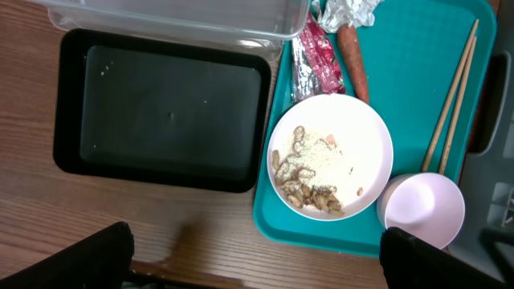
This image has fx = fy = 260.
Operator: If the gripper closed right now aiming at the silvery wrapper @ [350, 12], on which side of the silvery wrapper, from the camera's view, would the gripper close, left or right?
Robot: left
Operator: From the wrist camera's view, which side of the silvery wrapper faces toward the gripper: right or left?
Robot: left
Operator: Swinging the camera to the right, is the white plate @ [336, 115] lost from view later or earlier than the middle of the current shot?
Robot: later
